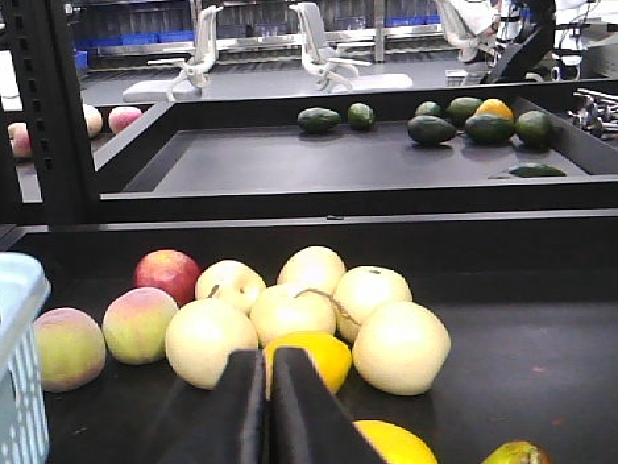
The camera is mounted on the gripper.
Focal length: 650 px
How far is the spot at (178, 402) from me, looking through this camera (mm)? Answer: 589 millimeters
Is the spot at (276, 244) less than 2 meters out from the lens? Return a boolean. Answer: true
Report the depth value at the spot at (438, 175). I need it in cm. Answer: 116.1 centimeters
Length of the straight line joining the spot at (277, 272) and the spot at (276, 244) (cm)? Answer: 3.9 centimeters
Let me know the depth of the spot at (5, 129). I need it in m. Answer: 0.892 meters
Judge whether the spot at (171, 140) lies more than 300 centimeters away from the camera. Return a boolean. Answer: false
